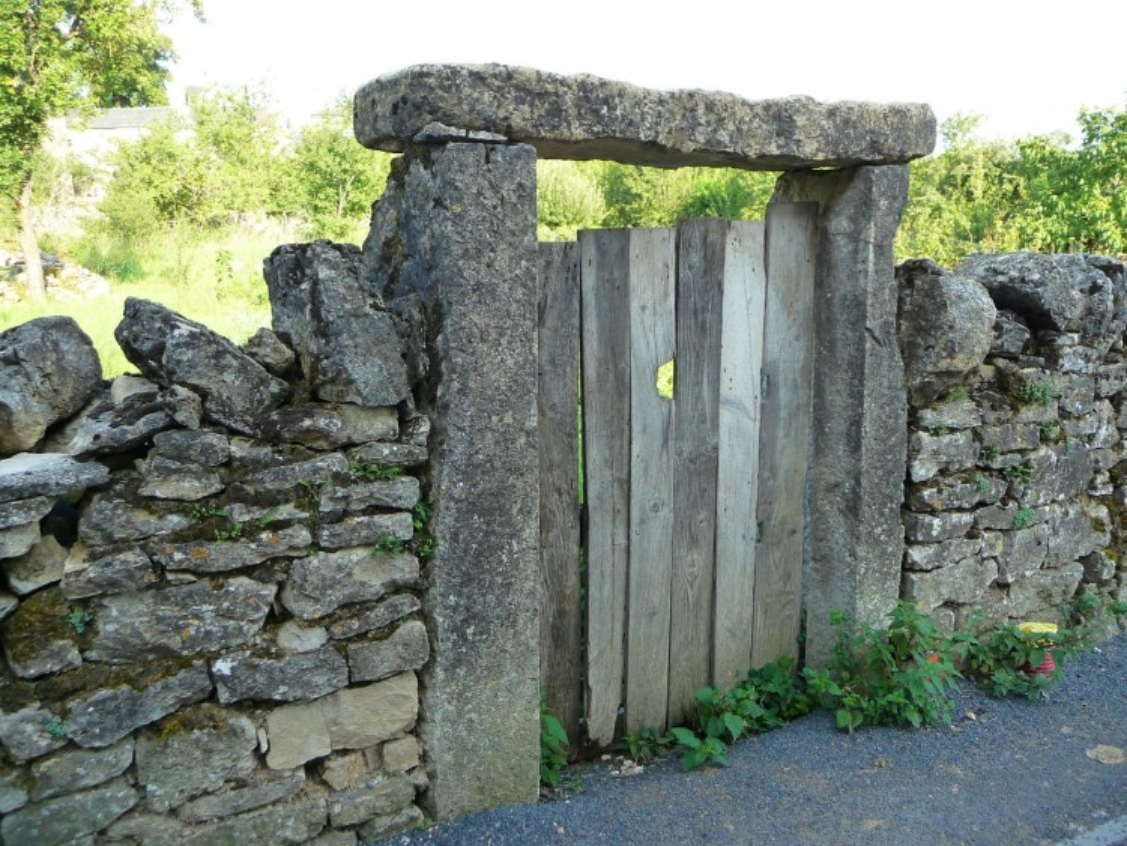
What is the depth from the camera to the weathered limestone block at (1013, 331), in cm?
393.2
